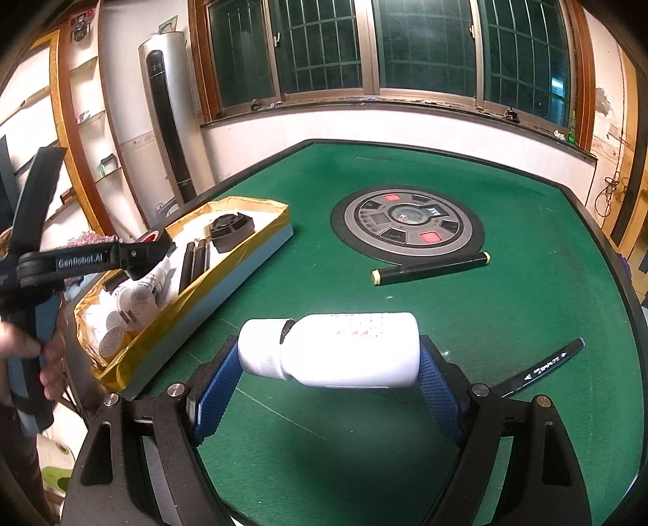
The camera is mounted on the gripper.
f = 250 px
[INFO] the round panel at pixel (407,221) depth: 0.311 m
[INFO] range offset the point at (226,72) behind the point at (420,319): 1.105 m
[INFO] how much farther the point at (167,213) is than the point at (180,126): 0.488 m
